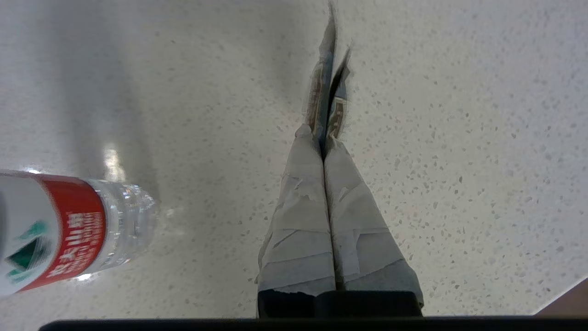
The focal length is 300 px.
Query: Estimate how far the spot at (498,274) lies from the spot at (60,209) in the physical scene. Measure in metres. Format: JSON
Result: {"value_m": 0.265}
Query: From where this photo was taken, how far away is the spot at (60,209) in metres? Format: JSON
Result: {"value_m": 0.148}
Query: Which is farther from the spot the photo was taken from, the spot at (29,246) or the spot at (481,104)? Format: JSON
Result: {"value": "spot at (481,104)"}
